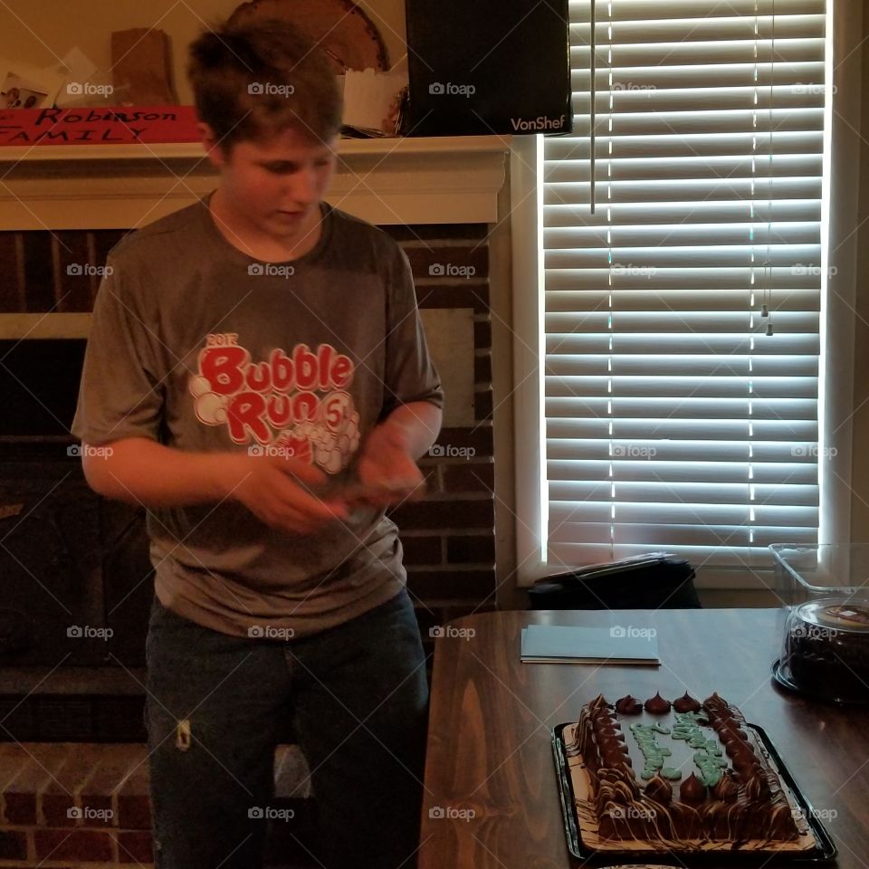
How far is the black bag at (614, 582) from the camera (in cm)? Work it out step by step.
Edge pixels: (527, 589), (695, 585)
Actual span ≈ 35.3 cm
Span in pixels = √((695 − 527)² + (589 − 585)²) = 168 px
Focal length ≈ 960 px
Depth = focal length × actual span ÷ span in pixels = 960 × 35.3 ÷ 168 = 201.7 cm
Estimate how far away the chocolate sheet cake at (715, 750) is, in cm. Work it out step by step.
Edge pixels: (577, 825), (805, 822)
Actual span ≈ 23.5 cm
Span in pixels = √((805 − 577)² + (825 − 822)²) = 228 px
Depth = focal length × actual span ÷ span in pixels = 960 × 23.5 ÷ 228 = 98.9 cm
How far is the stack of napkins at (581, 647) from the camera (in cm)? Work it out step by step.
Edge pixels: (520, 644), (657, 645)
Actual span ≈ 20.9 cm
Span in pixels = √((657 − 520)² + (645 − 644)²) = 137 px
Depth = focal length × actual span ÷ span in pixels = 960 × 20.9 ÷ 137 = 146.5 cm
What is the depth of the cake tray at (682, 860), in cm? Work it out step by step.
Edge pixels: (562, 826), (825, 826)
Actual span ≈ 24.8 cm
Span in pixels = 825 − 562 = 263 px
Depth = focal length × actual span ÷ span in pixels = 960 × 24.8 ÷ 263 = 90.5 cm
